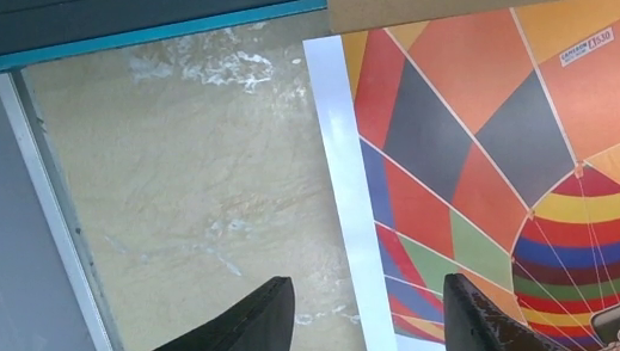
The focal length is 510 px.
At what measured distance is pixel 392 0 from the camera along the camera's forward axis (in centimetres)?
21.4

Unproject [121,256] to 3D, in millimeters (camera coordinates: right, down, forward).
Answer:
(-105, 46, 310)

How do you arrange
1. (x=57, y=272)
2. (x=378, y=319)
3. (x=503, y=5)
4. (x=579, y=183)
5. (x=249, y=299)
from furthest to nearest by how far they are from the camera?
(x=57, y=272), (x=378, y=319), (x=579, y=183), (x=503, y=5), (x=249, y=299)

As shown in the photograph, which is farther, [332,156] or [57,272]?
[57,272]

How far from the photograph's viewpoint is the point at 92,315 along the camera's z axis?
0.34m

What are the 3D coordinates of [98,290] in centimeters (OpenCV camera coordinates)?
(-12.3, 6.9, 32.3)

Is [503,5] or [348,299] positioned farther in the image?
[348,299]

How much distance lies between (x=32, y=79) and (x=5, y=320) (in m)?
0.13

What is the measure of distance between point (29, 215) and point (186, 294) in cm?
9.9

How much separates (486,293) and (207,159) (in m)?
0.17

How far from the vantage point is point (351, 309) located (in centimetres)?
30.0

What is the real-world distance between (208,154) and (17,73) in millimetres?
103

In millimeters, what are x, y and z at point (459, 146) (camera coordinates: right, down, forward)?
(70, -14, 235)

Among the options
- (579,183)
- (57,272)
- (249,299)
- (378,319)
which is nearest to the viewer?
(249,299)

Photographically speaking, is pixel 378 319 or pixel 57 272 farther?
pixel 57 272

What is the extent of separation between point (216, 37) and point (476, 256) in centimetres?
17.3

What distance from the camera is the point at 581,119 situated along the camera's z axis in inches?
8.79

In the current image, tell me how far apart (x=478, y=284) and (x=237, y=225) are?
13.7cm

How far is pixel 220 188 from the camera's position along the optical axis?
11.48 inches

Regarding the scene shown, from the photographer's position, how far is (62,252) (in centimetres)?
32.8

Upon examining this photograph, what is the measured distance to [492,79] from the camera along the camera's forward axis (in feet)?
0.73

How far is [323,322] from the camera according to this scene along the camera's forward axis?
12.00 inches

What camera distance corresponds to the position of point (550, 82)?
8.62 inches
